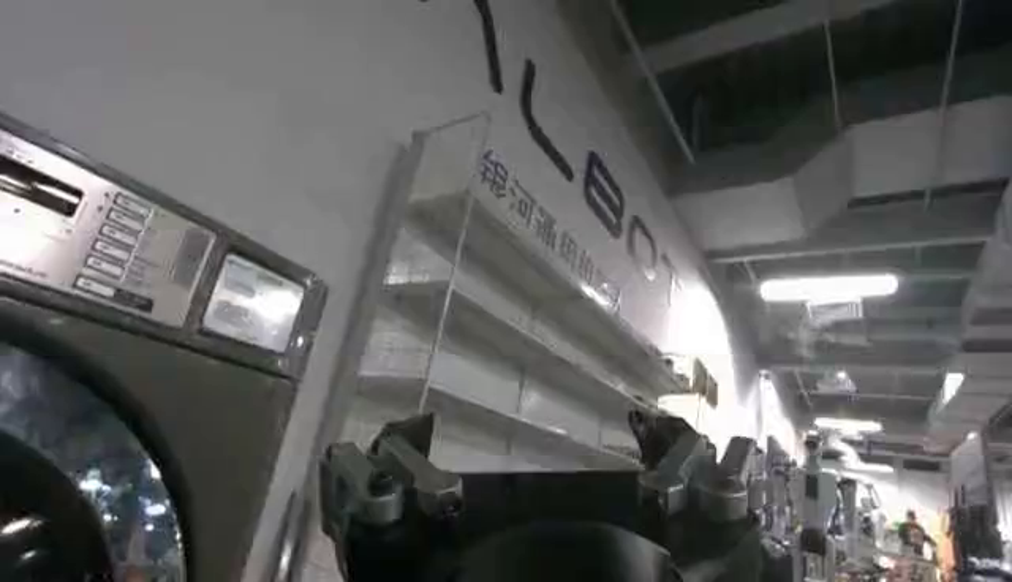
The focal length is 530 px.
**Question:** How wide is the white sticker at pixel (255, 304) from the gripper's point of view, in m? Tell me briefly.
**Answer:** Best guess: 0.098m.

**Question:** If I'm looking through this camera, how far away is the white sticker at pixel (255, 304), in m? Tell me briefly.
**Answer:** Approximately 0.588m.

